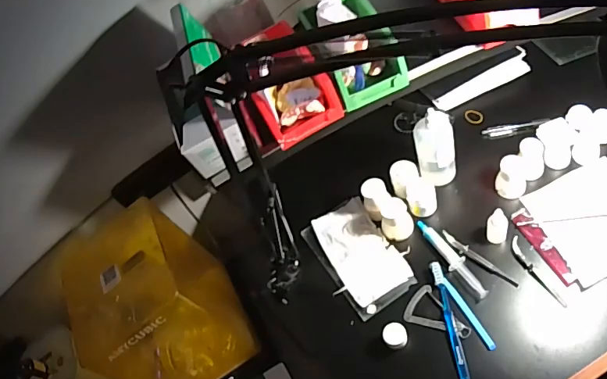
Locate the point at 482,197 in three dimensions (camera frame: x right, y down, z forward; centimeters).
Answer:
(28.2, 0.6, 73.0)

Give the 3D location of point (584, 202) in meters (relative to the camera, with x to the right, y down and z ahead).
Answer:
(0.444, 0.002, 0.676)

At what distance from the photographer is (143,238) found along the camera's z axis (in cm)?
71.2

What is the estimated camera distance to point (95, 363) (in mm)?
653

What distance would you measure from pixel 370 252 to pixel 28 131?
0.60 m

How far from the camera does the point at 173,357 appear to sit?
35.40 inches

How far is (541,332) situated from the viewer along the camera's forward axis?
23.17 inches

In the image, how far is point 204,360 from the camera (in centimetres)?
86.8

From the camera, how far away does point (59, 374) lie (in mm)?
735

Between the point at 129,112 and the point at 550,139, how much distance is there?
2.225 ft

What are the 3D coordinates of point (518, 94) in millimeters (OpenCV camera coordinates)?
(397, -200, 850)

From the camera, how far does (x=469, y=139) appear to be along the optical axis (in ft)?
2.68

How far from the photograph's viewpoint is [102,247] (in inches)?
29.03

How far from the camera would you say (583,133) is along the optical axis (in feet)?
2.31
